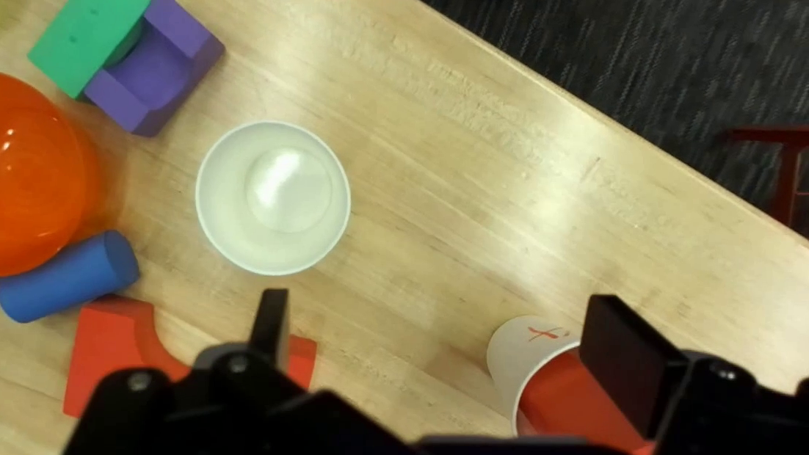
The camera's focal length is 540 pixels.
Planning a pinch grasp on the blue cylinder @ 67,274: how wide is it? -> 0.034 meters
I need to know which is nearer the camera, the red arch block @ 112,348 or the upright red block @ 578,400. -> the upright red block
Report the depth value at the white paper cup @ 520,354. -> 0.315 meters
